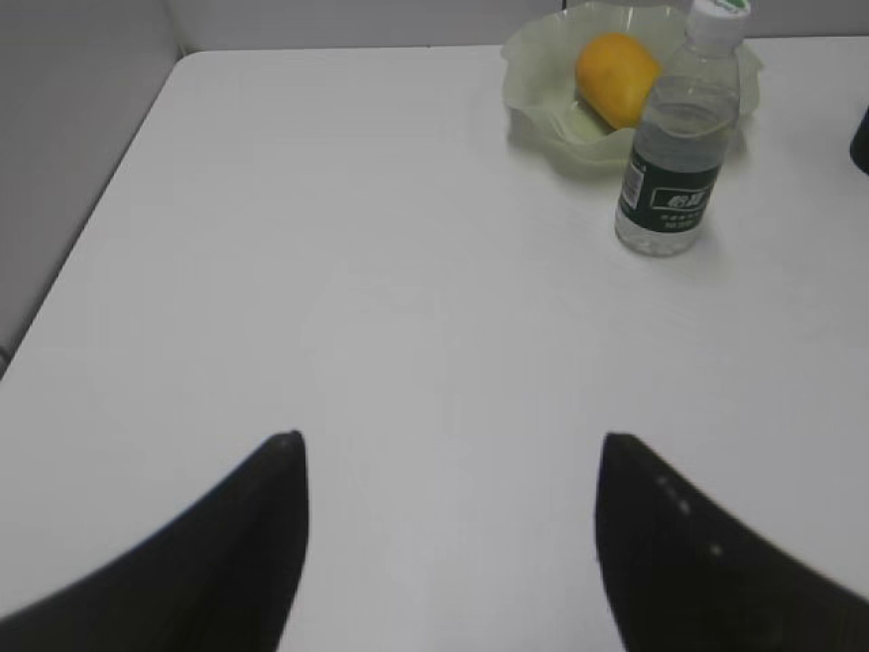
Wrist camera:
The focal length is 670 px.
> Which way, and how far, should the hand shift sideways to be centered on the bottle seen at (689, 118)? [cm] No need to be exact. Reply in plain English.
The sideways correction needed to align the end effector with the bottle seen at (689, 118) is 15 centimeters to the right.
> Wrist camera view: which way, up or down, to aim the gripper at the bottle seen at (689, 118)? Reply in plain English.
For the fingers to point right at the bottle seen at (689, 118), the wrist-cam view says move up.
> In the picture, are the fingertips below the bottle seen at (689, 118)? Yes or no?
Yes.
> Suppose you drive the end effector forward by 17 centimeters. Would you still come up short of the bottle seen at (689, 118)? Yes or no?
yes
